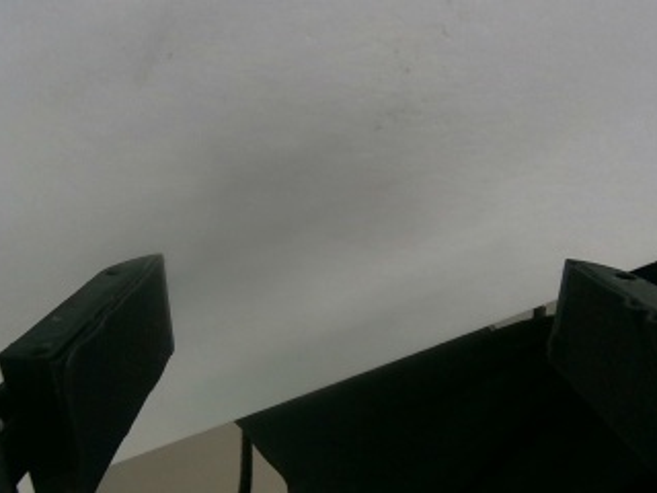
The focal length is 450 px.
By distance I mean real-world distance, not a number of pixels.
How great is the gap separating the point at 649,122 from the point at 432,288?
82 mm

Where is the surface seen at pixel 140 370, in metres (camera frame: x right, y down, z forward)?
(-0.035, 0.023, 0.082)

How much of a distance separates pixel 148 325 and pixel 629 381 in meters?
0.086

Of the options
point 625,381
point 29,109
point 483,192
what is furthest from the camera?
point 483,192

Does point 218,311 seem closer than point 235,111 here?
No

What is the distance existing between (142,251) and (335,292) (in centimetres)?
6.3

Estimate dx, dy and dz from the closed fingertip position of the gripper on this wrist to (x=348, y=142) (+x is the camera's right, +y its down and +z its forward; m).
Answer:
(0.000, -0.038, 0.017)

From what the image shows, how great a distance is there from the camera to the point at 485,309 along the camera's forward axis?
0.156m

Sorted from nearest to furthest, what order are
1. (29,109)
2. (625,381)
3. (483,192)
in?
(625,381) → (29,109) → (483,192)

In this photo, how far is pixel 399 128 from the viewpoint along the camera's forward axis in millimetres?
131

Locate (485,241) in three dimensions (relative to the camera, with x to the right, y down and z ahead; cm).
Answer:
(5.1, -0.2, 14.6)

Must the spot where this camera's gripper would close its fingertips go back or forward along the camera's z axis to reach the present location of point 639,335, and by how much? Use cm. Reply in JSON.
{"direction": "back", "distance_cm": 4.2}

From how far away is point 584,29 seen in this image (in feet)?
0.412

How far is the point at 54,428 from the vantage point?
2.29 inches

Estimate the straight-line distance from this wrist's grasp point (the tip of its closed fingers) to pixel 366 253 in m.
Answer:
0.031

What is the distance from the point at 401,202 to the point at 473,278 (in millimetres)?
38

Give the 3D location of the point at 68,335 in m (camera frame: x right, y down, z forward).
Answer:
(-0.037, 0.013, 0.062)

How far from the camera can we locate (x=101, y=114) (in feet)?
0.396

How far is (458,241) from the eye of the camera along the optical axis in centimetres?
14.6

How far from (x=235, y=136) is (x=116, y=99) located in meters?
0.033

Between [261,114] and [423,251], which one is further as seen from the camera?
[423,251]

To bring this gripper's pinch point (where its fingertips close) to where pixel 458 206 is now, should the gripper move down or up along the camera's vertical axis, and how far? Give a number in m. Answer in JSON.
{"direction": "up", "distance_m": 0.020}

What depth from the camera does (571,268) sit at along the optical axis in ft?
0.284

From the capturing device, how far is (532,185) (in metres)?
0.141

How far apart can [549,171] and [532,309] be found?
0.049 metres

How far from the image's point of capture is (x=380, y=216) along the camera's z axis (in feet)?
0.459

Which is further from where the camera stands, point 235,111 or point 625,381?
point 235,111
